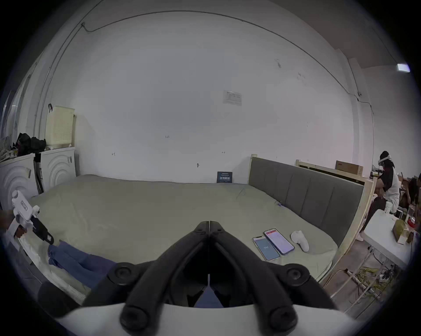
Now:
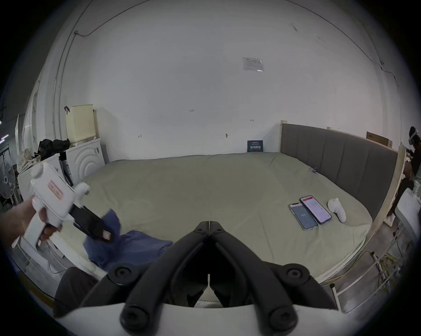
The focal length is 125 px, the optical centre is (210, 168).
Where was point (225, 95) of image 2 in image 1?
[201, 125]
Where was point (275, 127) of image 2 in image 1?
[245, 160]
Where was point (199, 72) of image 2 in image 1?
[180, 99]
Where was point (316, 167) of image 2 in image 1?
[281, 200]
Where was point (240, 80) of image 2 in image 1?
[218, 113]
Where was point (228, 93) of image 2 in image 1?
[204, 125]
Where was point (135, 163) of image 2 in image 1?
[106, 181]
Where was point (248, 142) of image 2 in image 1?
[218, 172]
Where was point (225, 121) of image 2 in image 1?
[198, 151]
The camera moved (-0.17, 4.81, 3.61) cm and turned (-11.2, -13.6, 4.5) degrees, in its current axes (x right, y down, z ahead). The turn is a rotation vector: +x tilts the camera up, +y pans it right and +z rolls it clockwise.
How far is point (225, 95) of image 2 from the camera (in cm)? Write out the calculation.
Same point in image 1: (201, 125)
Lens distortion: too large to triangulate
Depth ≈ 110.4 cm
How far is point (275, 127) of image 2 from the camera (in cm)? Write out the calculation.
Same point in image 1: (245, 160)
Lens distortion: too large to triangulate
Depth ≈ 120.0 cm
